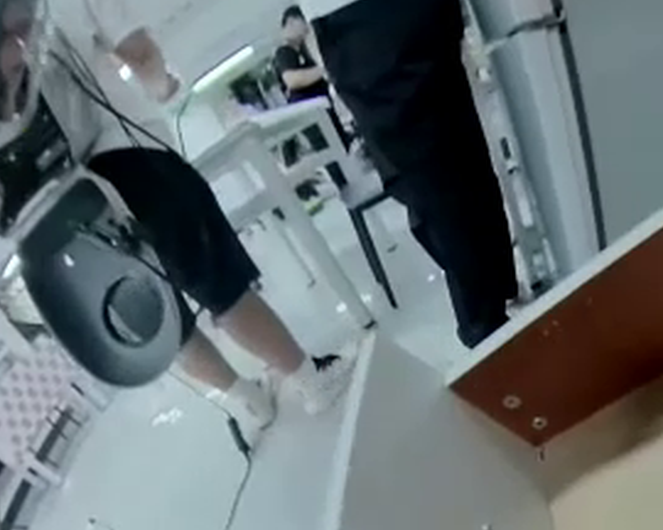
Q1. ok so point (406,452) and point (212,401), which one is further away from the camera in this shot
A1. point (212,401)

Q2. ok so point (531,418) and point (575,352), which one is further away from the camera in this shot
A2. point (531,418)

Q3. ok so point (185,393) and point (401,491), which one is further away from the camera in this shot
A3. point (185,393)

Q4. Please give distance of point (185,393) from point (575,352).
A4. around 208 centimetres

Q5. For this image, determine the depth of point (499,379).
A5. around 21 centimetres

